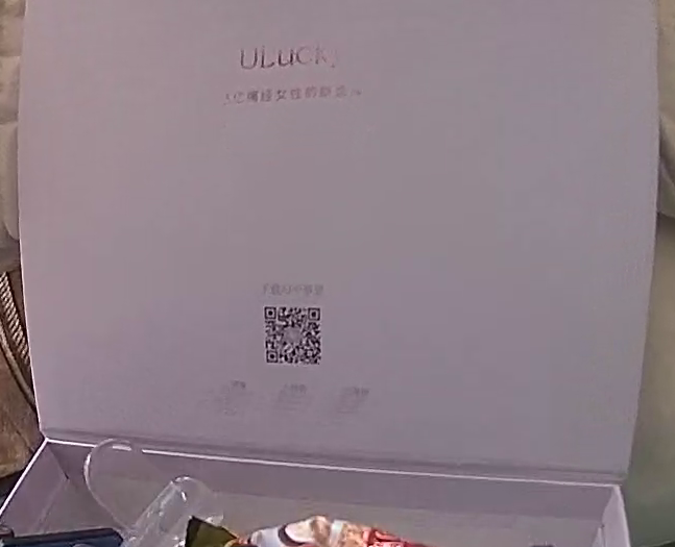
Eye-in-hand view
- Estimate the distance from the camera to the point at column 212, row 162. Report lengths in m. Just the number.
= 0.207
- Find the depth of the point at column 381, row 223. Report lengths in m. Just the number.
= 0.197
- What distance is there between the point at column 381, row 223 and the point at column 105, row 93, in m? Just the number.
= 0.109
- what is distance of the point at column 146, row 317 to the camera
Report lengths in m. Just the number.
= 0.219
